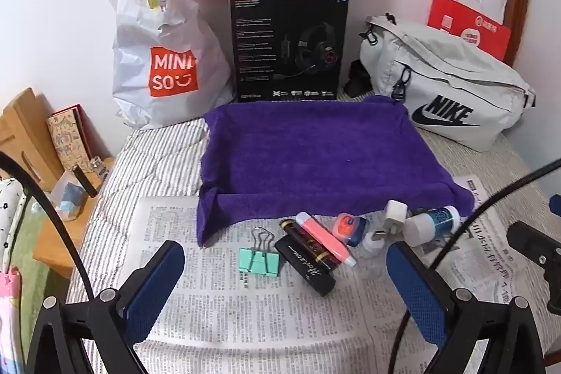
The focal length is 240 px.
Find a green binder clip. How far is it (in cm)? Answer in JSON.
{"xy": [258, 260], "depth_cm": 23.7}
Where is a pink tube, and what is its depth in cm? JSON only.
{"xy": [308, 222], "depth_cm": 27.4}
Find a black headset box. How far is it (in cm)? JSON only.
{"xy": [288, 32], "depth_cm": 38.1}
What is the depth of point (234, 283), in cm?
23.1
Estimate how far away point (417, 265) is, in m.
0.08
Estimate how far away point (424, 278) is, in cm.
7.3
